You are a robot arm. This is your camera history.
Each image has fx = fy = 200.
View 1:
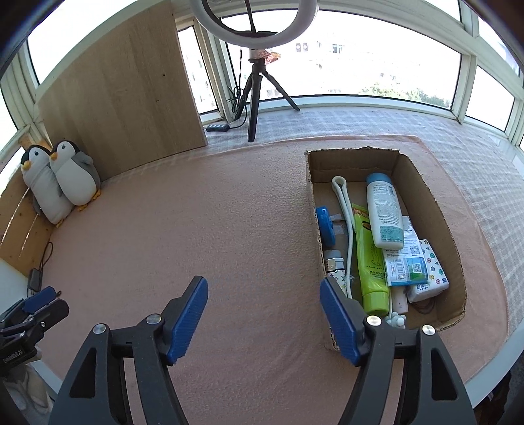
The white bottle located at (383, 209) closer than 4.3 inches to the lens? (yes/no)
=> No
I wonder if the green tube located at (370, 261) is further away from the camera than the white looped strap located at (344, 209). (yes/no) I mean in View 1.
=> No
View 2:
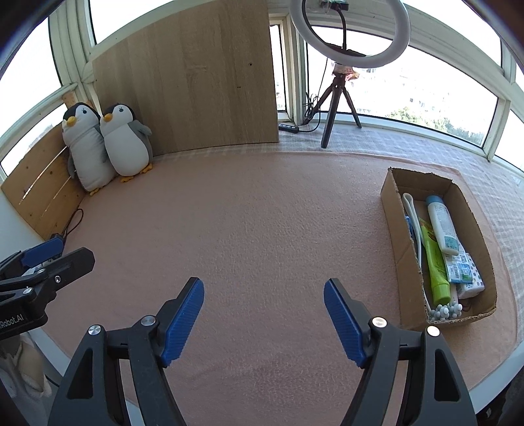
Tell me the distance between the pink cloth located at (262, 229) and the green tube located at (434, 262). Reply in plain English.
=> The estimated distance from the green tube located at (434, 262) to the pink cloth located at (262, 229) is 10.9 inches.
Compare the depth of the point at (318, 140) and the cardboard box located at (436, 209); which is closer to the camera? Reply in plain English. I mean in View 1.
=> From the camera's viewpoint, the closer of the point at (318, 140) and the cardboard box located at (436, 209) is the cardboard box located at (436, 209).
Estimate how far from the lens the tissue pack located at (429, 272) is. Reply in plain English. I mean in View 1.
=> The range from the camera to the tissue pack located at (429, 272) is 6.7 inches.
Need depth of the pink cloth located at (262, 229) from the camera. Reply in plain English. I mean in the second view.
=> Measured from the camera, the pink cloth located at (262, 229) is 12.6 inches away.
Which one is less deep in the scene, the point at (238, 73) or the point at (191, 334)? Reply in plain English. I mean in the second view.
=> Comparing the point at (238, 73) and the point at (191, 334), the smaller distance from the camera belongs to the point at (191, 334).
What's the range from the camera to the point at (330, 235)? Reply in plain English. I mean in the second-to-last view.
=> The z-distance from the camera to the point at (330, 235) is 8.8 inches.
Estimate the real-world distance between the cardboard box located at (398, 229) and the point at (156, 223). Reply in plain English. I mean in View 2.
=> Measured point to point, the cardboard box located at (398, 229) and the point at (156, 223) are 16.5 inches apart.
